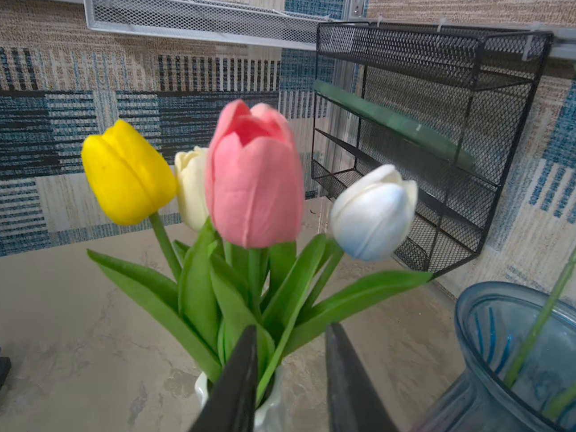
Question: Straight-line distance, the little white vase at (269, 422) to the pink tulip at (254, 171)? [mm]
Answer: about 162 millimeters

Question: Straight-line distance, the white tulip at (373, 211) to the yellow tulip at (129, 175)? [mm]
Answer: about 106 millimeters

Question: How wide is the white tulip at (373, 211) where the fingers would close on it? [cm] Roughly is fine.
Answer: about 4 centimeters

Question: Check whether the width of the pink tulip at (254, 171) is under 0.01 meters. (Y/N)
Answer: N

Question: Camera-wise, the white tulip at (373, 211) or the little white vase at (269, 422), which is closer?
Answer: the white tulip

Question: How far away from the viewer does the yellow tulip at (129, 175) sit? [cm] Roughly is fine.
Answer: about 13 centimeters

